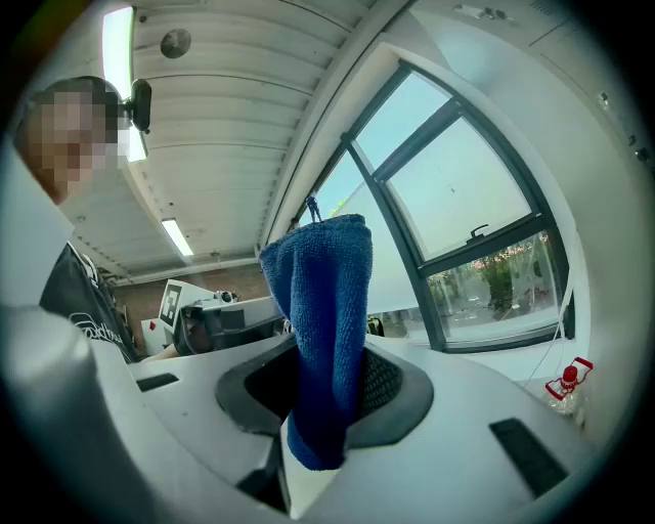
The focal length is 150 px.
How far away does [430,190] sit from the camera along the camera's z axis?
0.92m

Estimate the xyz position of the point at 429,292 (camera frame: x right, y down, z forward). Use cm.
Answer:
(78.8, 25.3, 106.4)

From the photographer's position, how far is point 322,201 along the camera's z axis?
2068 millimetres

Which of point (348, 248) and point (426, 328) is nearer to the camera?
point (348, 248)

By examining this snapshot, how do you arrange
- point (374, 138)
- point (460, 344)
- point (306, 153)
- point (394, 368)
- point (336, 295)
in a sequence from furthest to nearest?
point (306, 153) → point (374, 138) → point (460, 344) → point (336, 295) → point (394, 368)

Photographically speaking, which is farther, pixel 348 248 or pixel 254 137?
pixel 254 137

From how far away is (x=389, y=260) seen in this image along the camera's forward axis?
1352 mm

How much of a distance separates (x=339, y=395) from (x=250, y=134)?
2.17 metres

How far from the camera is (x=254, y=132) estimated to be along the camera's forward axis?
4.461 ft

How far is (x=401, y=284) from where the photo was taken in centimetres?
129.3

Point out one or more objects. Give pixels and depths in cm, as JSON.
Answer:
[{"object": "blue cloth", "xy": [323, 329], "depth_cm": 7.9}]

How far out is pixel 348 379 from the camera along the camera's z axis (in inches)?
2.83

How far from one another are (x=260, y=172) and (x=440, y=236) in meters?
2.30

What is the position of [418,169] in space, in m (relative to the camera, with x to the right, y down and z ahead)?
(0.663, -0.665, 0.949)

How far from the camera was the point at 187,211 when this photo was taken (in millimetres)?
1980

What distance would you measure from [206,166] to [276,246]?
2.35 metres

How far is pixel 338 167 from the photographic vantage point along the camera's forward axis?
166.7 centimetres

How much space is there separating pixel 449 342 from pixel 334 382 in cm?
146.4
